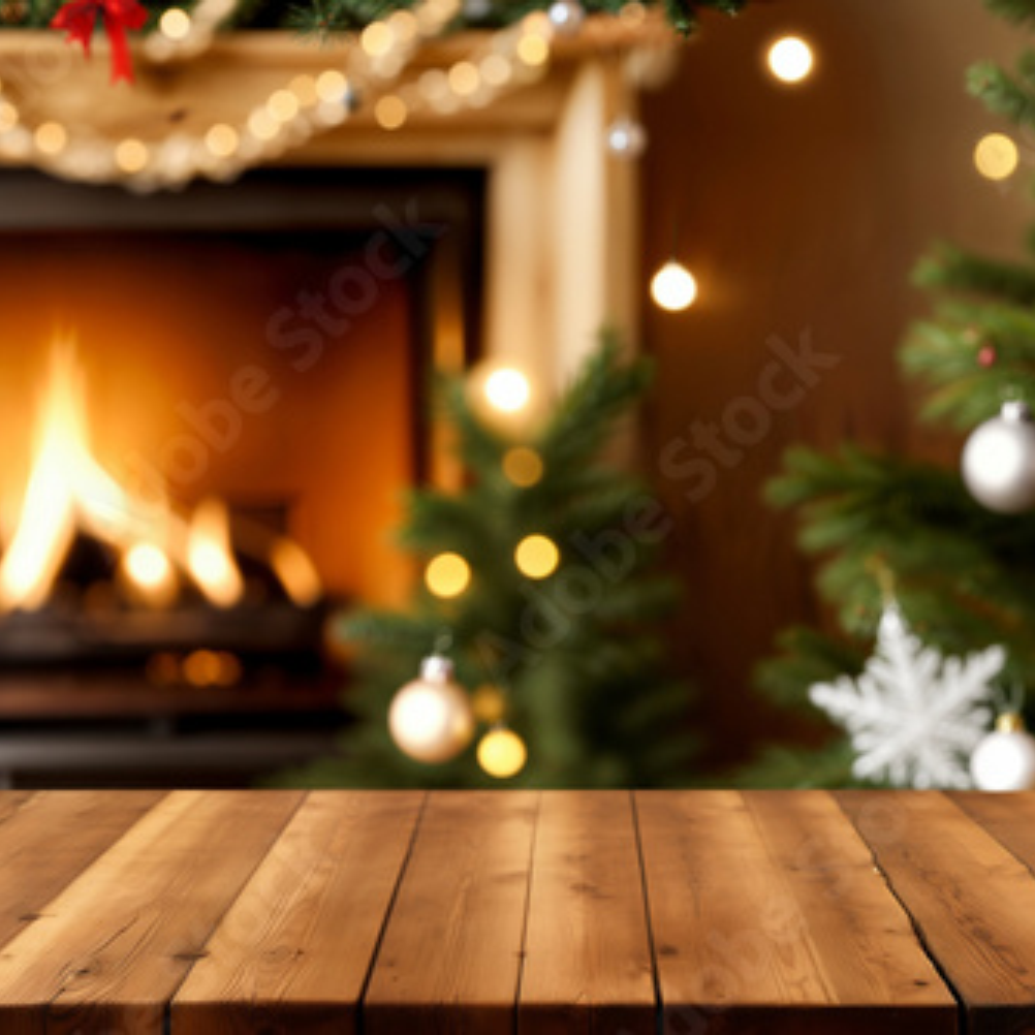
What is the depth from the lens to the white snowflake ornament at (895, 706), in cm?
151.3
